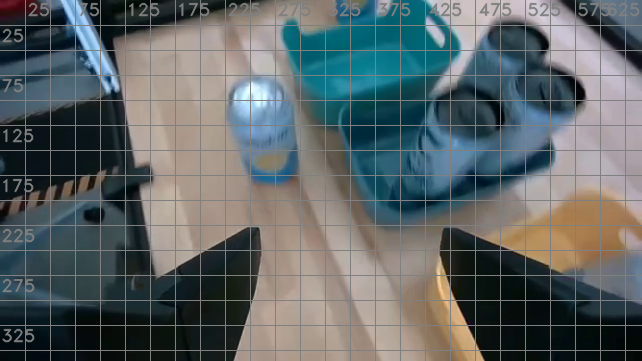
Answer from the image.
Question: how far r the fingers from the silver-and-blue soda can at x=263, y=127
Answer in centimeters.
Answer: roughly 22.0 cm

